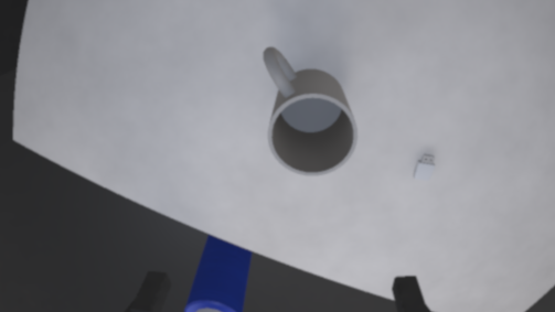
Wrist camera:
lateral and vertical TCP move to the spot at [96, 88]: 21.4 centimetres to the left and 3.6 centimetres up
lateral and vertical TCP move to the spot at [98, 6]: 19.4 centimetres to the left and 12.3 centimetres up
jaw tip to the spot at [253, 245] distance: 29.5 centimetres
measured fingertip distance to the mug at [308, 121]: 22.0 centimetres
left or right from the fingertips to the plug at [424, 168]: Right
